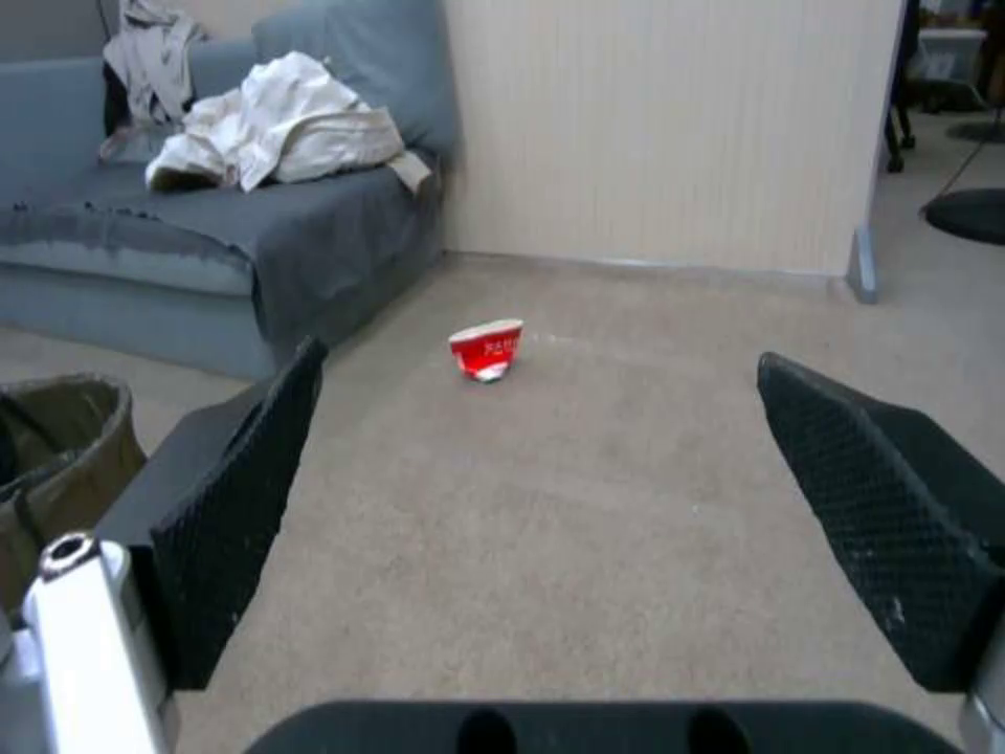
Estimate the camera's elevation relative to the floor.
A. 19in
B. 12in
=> A
